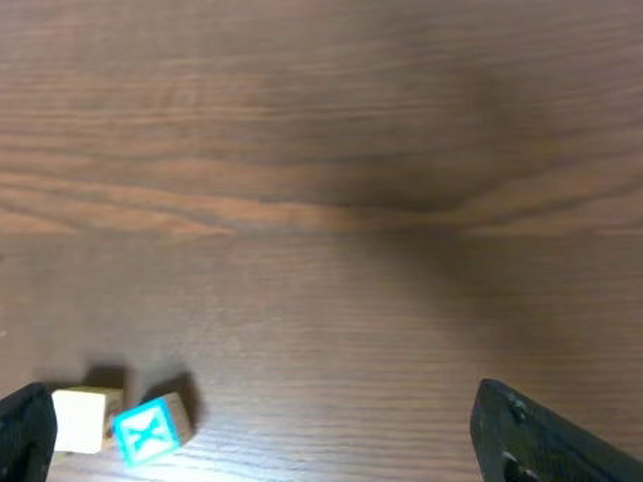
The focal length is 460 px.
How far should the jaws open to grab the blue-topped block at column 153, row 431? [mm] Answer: 39 mm
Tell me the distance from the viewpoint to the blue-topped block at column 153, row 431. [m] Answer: 0.243 m
